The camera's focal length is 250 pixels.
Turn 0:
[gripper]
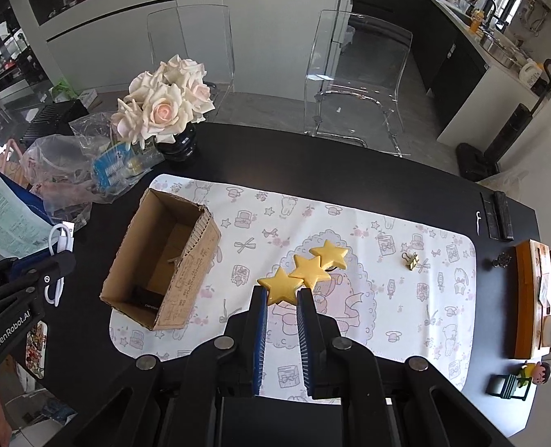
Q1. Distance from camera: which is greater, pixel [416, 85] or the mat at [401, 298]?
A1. pixel [416, 85]

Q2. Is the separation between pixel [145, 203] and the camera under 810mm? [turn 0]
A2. yes

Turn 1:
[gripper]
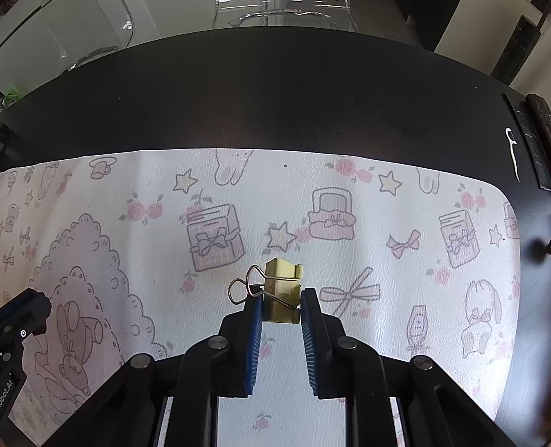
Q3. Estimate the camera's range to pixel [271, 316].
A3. 120mm

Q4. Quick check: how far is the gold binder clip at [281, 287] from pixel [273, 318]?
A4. 17mm

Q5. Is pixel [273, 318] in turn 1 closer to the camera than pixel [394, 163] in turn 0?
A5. yes

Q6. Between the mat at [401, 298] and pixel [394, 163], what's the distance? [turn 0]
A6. 327mm

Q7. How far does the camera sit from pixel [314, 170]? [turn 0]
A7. 542mm

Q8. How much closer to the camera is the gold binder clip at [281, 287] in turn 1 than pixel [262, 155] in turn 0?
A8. 428mm

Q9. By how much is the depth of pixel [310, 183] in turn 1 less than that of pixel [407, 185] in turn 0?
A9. 363mm

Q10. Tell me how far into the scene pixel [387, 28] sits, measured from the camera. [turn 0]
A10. 767mm

